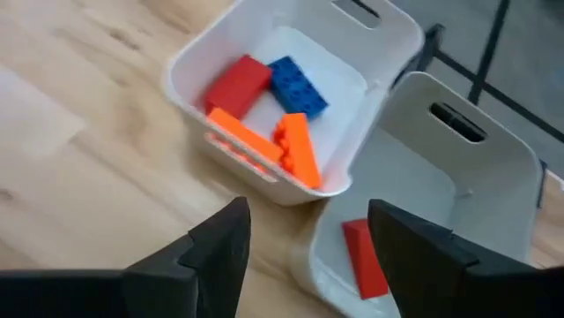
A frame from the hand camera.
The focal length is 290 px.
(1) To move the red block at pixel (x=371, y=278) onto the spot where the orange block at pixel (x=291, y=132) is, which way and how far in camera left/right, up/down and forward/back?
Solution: Left by 6.8 centimeters, up by 12.4 centimeters, back by 0.2 centimeters.
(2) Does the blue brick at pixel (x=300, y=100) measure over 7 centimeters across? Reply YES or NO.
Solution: NO.
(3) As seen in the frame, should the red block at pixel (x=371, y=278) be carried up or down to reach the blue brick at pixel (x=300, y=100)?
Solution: Up.
